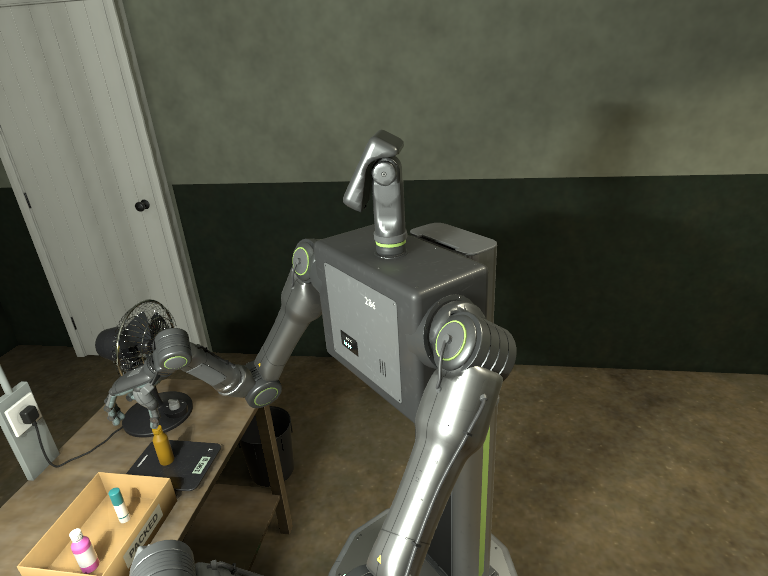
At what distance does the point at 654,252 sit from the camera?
2.51m

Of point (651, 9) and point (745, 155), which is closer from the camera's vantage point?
point (651, 9)

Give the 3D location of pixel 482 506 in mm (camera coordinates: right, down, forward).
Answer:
(262, 582, 1323)

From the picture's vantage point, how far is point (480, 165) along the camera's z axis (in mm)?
2452

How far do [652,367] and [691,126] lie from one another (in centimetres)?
130.4

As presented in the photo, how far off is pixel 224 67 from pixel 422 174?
43.39 inches

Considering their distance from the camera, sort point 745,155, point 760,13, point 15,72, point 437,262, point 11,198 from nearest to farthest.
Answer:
point 437,262, point 760,13, point 745,155, point 15,72, point 11,198

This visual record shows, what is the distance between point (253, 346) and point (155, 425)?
195.8 centimetres

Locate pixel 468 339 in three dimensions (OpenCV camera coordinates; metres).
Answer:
(0.131, 0.080, 0.769)

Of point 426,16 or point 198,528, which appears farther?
point 426,16

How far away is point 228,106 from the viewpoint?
98.93 inches

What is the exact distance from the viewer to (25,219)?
2854mm

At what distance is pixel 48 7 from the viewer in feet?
7.66

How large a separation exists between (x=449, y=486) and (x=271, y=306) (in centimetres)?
237.6

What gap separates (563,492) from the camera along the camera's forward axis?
2079 millimetres

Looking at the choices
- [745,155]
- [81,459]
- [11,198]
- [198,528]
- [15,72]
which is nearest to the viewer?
[81,459]

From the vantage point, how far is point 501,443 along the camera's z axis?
235.2cm

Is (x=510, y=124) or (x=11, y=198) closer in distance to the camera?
(x=510, y=124)

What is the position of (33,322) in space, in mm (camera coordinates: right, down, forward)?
(-2361, 232, 3346)

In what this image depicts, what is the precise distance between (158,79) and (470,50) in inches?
61.08

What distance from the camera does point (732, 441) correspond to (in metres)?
2.28

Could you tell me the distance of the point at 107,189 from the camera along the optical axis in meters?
2.71

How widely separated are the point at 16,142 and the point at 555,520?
3.23 m
